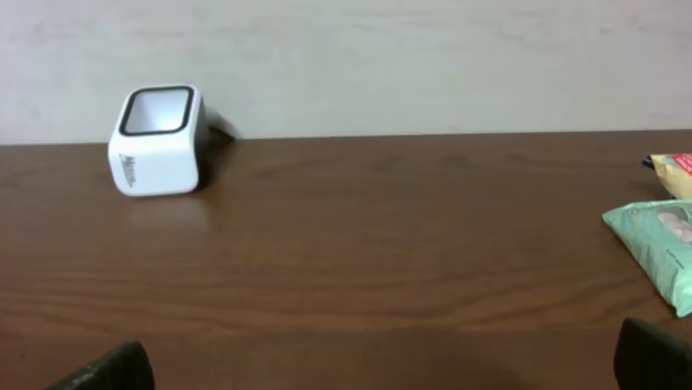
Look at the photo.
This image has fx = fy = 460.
dist point (555,68) to point (500,254)? (in millimeters) -> About 294 mm.
Which is closest to the camera between point (540,76) and point (500,254)? -> Point (500,254).
How much extra distance from the camera does point (48,163) have compared with point (271,347)? (in millimeters) -> About 284 mm.
